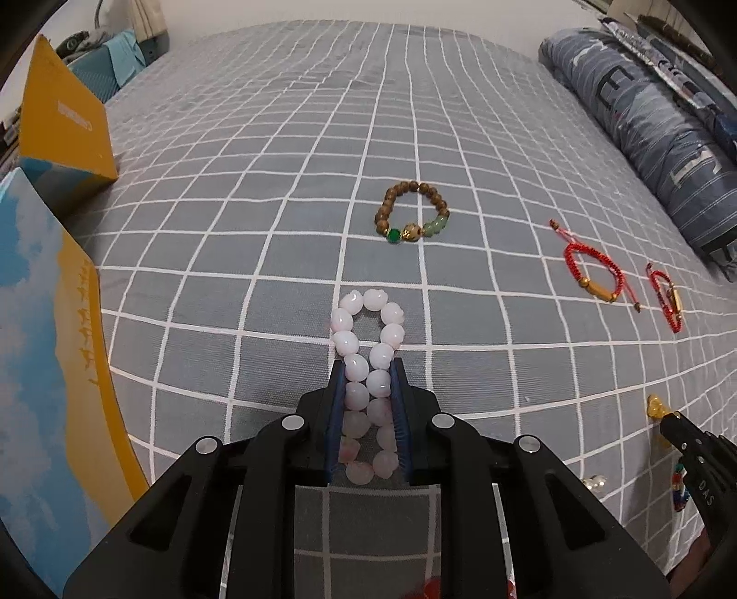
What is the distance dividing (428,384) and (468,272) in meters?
0.078

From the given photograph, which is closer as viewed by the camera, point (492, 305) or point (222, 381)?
point (222, 381)

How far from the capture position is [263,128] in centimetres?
26.6

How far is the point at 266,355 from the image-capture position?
0.137 metres

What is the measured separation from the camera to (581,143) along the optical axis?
1.226 ft

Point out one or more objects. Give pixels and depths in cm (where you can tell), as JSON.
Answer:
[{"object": "pink bead bracelet", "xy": [369, 350]}, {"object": "grey checked bedspread", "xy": [231, 231], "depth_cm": 17.8}, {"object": "brown wooden bead bracelet", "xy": [411, 215]}]

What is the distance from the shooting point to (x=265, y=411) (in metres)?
0.124

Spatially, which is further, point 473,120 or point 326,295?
point 473,120

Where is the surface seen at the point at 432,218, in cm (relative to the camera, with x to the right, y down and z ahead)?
(4.8, -6.1, 19.5)

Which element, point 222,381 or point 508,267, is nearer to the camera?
point 222,381

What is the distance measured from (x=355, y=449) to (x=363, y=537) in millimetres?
47

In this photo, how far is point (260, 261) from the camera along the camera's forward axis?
0.166 metres

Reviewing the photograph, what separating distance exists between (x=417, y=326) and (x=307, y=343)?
0.194ft

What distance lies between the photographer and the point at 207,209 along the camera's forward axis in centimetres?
18.9

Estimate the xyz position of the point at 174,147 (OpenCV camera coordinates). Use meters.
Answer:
(-0.234, -0.190, 0.248)

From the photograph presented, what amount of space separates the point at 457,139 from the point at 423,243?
193 mm

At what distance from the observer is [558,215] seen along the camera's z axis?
0.722 feet

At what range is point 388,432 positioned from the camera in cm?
11.6
